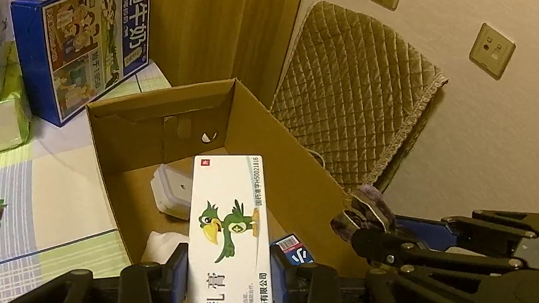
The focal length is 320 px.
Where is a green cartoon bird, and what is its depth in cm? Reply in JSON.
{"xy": [235, 223], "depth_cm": 15.2}
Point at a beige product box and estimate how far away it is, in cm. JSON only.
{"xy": [228, 277], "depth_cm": 13.6}
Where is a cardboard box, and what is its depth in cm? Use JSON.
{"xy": [81, 33], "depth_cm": 45.3}
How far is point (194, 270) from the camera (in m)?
0.138
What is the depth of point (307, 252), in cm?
37.0
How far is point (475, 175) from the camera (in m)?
0.560
